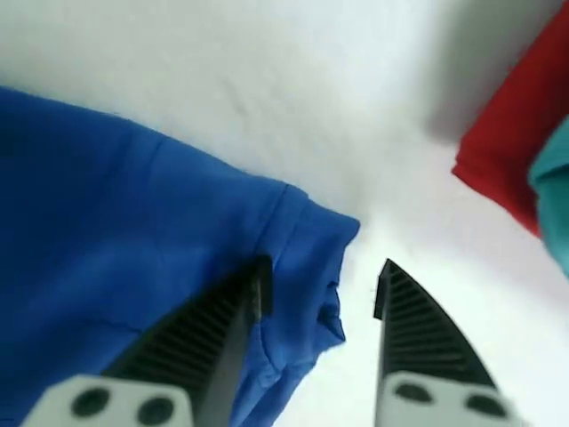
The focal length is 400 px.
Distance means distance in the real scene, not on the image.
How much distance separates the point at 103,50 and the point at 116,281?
0.07 meters

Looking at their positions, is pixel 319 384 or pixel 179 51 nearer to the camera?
pixel 179 51

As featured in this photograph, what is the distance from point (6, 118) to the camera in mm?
115

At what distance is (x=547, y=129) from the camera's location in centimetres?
9.5

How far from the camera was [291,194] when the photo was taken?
0.12 m

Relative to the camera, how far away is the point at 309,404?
162mm

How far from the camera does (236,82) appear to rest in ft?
0.38

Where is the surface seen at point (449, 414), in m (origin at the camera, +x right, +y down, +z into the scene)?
(0.027, 0.035, 0.069)

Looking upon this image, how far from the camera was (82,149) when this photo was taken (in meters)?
0.12

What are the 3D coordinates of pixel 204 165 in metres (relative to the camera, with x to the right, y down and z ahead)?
(-0.027, -0.015, 0.121)

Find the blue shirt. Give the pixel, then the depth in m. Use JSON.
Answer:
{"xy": [134, 231], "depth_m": 0.128}

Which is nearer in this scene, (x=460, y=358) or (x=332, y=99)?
(x=460, y=358)

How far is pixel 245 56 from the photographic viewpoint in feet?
0.37

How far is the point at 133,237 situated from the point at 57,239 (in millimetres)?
24

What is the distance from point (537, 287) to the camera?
13.7cm

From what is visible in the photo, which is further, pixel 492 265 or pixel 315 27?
pixel 492 265

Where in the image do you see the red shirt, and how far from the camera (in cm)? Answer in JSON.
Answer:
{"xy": [516, 150], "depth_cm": 9.7}

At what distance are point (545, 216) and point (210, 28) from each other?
9.4 centimetres

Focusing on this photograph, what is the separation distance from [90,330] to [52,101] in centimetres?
7.7
